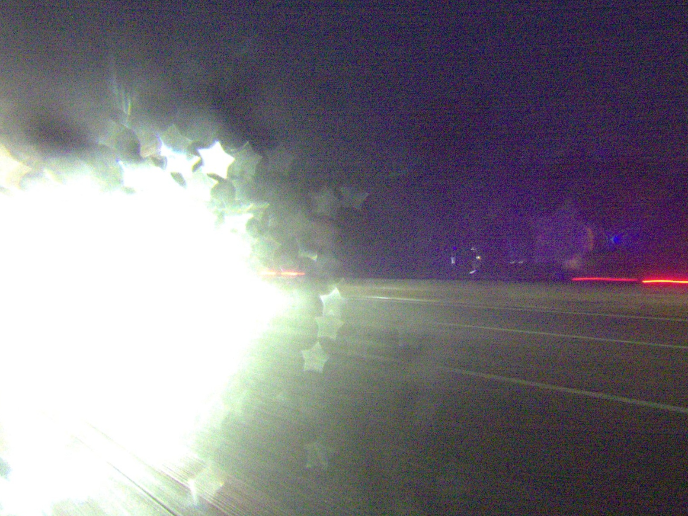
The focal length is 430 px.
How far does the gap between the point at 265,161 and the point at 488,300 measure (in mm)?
13047

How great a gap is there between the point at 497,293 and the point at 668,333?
611 centimetres

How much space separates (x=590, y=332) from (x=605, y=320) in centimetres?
203

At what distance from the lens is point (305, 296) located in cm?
1960

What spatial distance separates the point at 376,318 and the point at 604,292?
21.5 ft

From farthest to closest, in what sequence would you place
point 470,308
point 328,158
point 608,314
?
point 470,308, point 608,314, point 328,158

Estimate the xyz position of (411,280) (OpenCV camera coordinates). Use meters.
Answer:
(2.57, 0.85, 16.46)

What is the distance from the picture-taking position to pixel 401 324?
33.2 feet

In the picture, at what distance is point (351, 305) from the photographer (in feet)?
49.9

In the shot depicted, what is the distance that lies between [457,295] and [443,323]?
530cm

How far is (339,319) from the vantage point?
11.3 m

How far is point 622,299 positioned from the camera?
11.8 m

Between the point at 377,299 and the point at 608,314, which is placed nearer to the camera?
the point at 608,314

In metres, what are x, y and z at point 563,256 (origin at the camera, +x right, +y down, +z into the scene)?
(19.34, -0.14, 37.85)

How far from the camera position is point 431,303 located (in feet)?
49.2

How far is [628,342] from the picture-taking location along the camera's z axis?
746 cm

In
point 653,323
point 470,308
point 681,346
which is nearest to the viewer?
point 681,346

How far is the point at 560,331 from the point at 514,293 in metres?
5.26

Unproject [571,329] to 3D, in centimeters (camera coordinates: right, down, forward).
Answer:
(466, 142, 877)

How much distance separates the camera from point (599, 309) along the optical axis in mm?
12014

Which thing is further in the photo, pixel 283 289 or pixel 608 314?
pixel 283 289

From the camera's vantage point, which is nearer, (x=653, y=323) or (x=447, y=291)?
(x=653, y=323)

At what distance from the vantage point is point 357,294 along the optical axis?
18.0m
